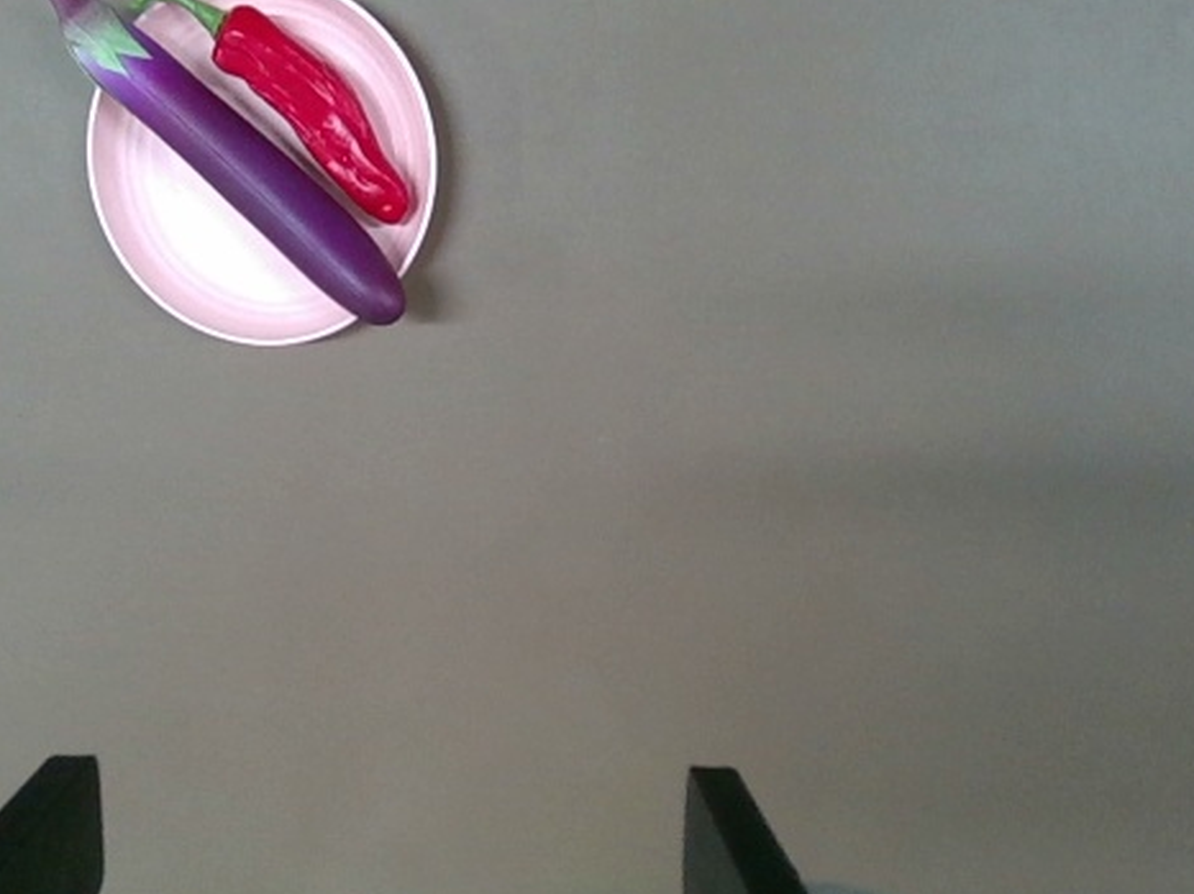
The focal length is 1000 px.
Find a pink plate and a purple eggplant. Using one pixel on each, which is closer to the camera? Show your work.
Pink plate: at (201, 260), depth ≈ 57.8 cm
Purple eggplant: at (131, 67), depth ≈ 49.9 cm
Depths: 49.9 < 57.8
Closer: purple eggplant
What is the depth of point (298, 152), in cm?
55.2
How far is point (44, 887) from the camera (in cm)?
13.0
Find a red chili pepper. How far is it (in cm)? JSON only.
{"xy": [257, 52], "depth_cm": 50.9}
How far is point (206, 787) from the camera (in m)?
0.685
